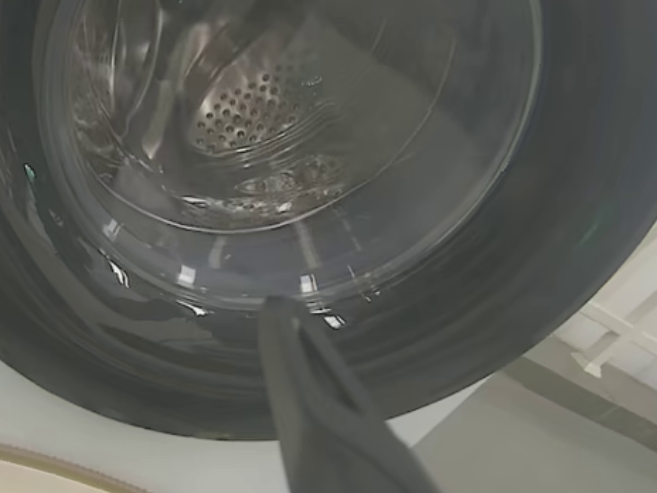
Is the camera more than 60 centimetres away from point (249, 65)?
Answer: no
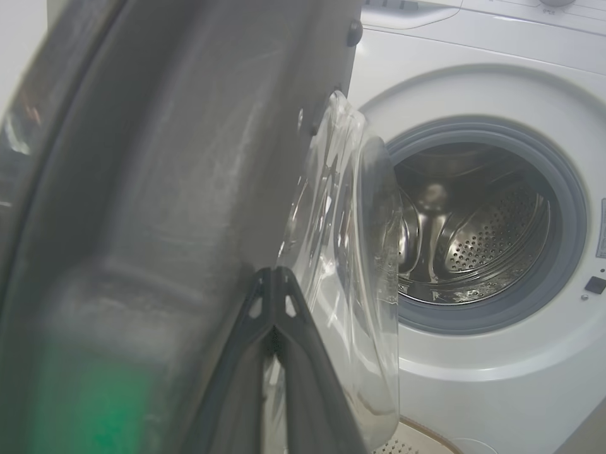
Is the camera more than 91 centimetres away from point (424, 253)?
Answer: no
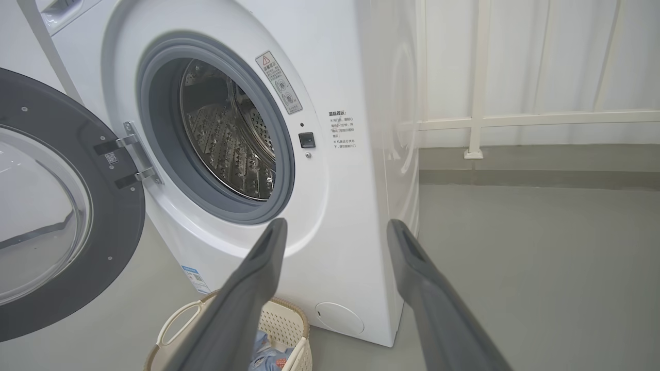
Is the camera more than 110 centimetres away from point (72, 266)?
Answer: no
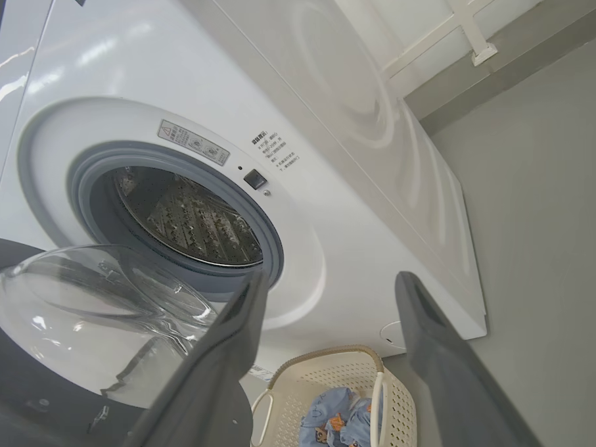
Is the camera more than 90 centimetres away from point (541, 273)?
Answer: no
